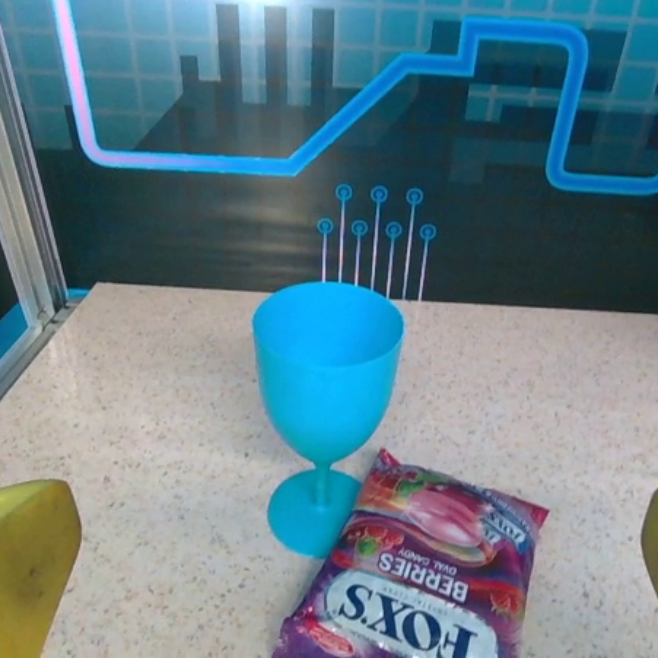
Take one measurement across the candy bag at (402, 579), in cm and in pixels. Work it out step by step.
Physical span ≈ 11.9 cm
Edge pixels: (329, 553), (522, 623)
Apparent span = √((522 − 329)² + (623 − 553)²) = 205 px
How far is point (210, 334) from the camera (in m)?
0.585
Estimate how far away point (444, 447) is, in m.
0.465
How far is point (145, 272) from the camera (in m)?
0.657
